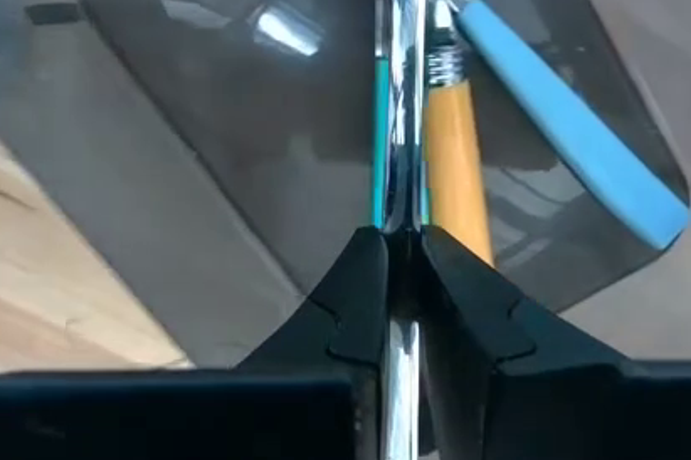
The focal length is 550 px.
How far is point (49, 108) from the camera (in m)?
0.166
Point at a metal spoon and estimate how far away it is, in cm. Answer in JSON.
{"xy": [400, 66], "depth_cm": 10.9}
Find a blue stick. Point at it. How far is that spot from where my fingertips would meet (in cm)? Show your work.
Where the fingertips would meet: at (412, 257), depth ~ 10.9 cm
Blue stick: at (562, 118), depth ~ 15.7 cm
Forward = object depth - fingertip depth = 15.7 - 10.9 = 4.8 cm
Right of the fingertips ~ 4.8 cm
Down from the fingertips ~ -3.1 cm
Total distance = sqrt(forward**2 + right**2 + down**2) = sqrt(4.8**2 + 4.8**2 + (-3.1)**2) = 7.5 cm
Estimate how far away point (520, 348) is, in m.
0.063
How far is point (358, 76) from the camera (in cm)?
16.2
